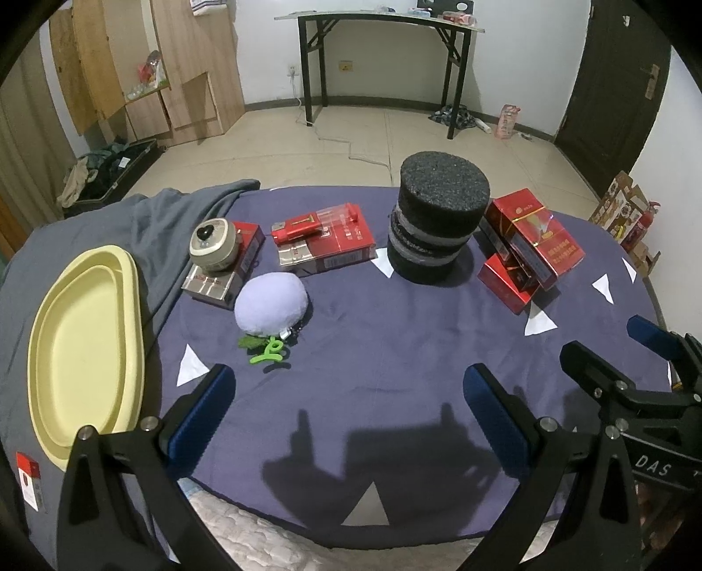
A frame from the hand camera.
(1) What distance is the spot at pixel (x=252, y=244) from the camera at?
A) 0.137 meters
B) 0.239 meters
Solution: B
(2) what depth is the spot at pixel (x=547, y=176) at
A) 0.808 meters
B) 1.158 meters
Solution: B
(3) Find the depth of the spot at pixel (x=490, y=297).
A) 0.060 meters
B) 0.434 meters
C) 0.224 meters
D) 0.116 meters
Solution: C
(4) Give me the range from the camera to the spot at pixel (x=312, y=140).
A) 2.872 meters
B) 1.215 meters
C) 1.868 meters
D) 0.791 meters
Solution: B
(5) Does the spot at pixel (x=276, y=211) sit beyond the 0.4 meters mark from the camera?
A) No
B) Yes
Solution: A
